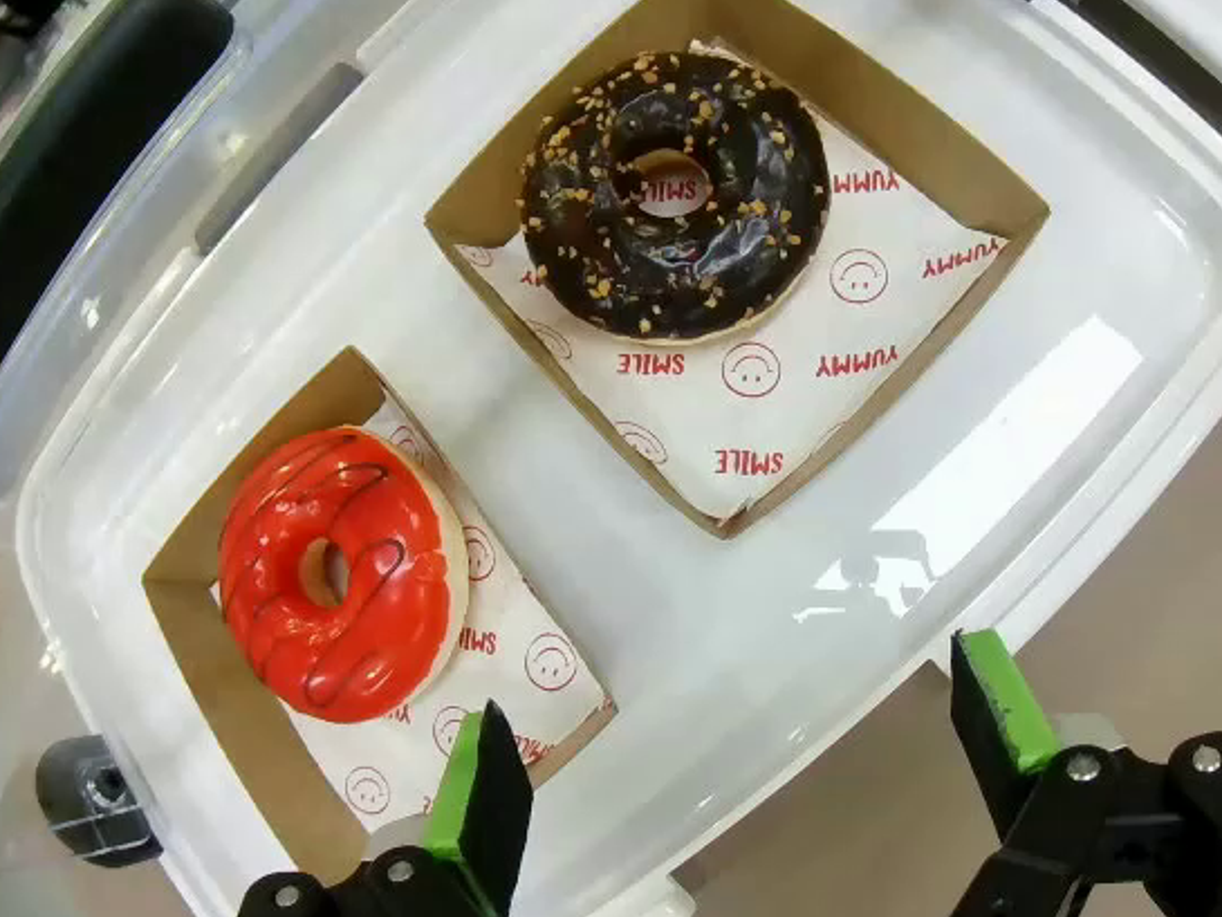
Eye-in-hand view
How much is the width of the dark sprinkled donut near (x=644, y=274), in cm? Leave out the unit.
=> 8.8
